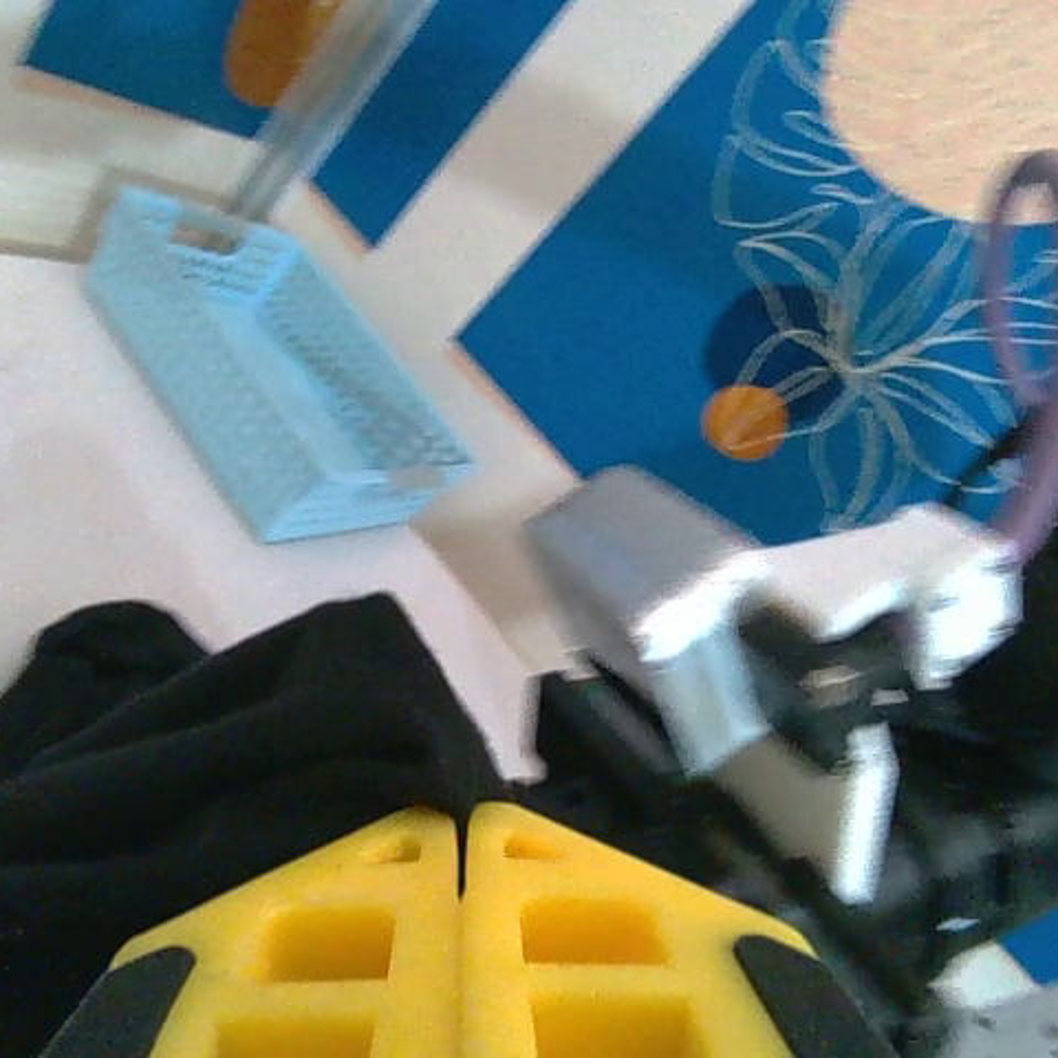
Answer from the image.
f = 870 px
Input: Suppose a robot must pull the black cloth @ (309,739), not push it, so it lines up with the image centre. Which side of the black cloth @ (309,739) should the gripper hold, right or left?
Output: Right.
Input: If a pan meant to centre the light-blue basket @ (300,384) went the wrong way, which edge of the view would the light-blue basket @ (300,384) drift toward, right or left?
Output: Left.
Input: Which vertical line of a 3x3 composition grid lies farther from the light-blue basket @ (300,384): left or right?
Output: Right.
